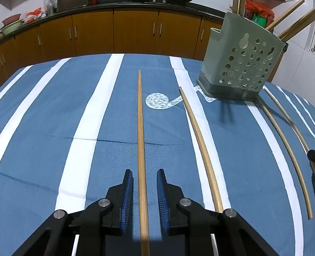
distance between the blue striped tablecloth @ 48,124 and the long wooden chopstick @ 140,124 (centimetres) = 11.9
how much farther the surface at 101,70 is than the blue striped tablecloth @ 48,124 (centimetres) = 9.9
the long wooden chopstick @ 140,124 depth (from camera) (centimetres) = 17.3
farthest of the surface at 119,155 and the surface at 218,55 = surface at 218,55
